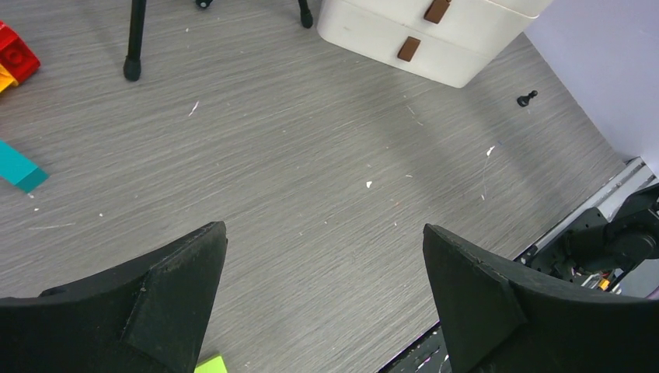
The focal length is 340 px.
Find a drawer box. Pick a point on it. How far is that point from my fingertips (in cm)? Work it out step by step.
Where the fingertips would meet: pixel (323, 229), depth ≈ 14.9 cm
Drawer box: pixel (353, 29), depth ≈ 48.8 cm
Ahead = object depth - fingertip depth = 48.8 - 14.9 = 33.9 cm
Right of the fingertips ≈ 3.7 cm
Down from the fingertips ≈ -25.1 cm
Straight-line distance = √(ahead² + right² + down²) = √(33.9² + 3.7² + (-25.1)²) = 42.3 cm
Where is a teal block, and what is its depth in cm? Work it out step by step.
Pixel: (21, 172)
Opposite edges: (8, 180), (25, 157)
Size in pixels = √((25 - 8)² + (180 - 157)²) = 29 px
Physical size ≈ 2.5 cm
Depth = focal length × physical size / size in pixels = 340 × 2.5 / 29 = 29.3 cm
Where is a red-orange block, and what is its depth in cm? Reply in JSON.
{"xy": [19, 61], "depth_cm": 34.4}
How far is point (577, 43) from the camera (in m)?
0.655
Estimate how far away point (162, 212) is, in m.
0.359
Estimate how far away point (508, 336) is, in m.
0.078
